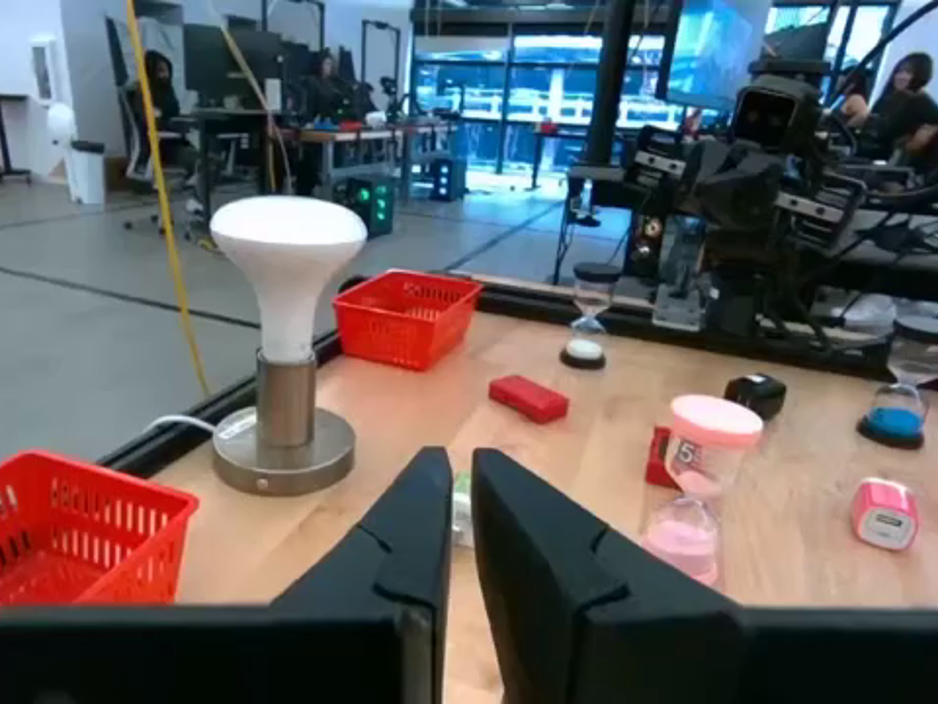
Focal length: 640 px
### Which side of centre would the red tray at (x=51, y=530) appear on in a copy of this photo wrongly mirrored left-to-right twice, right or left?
Left

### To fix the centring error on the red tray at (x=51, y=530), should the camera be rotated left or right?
Left

